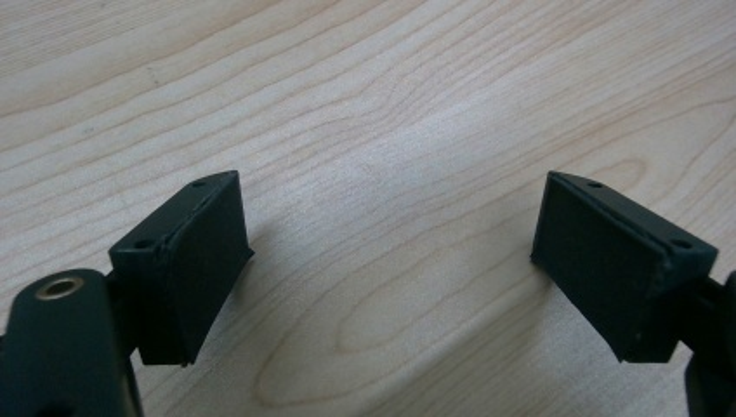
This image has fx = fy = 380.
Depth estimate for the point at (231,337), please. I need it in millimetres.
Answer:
Approximately 92 millimetres.
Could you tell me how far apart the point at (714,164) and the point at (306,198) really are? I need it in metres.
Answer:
Approximately 0.124 metres.
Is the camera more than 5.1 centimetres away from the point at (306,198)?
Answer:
Yes.
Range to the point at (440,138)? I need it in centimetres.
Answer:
Approximately 11.6 centimetres.
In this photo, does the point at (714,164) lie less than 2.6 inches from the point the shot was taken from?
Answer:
No.
